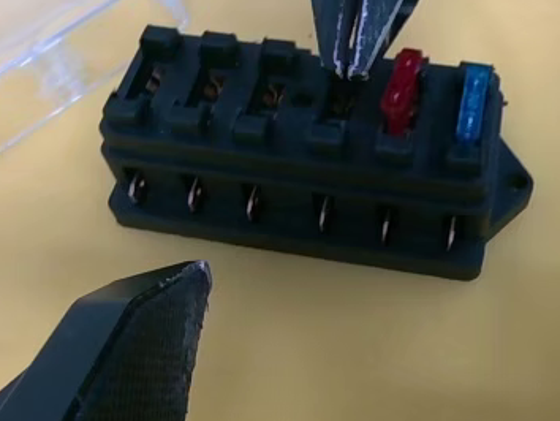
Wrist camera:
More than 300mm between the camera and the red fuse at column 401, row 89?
No.
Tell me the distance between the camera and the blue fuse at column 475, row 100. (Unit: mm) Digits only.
129
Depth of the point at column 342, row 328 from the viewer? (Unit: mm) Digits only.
138
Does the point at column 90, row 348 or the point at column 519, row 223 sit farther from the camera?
point at column 519, row 223
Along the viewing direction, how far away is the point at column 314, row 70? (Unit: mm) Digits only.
144
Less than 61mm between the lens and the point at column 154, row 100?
No.
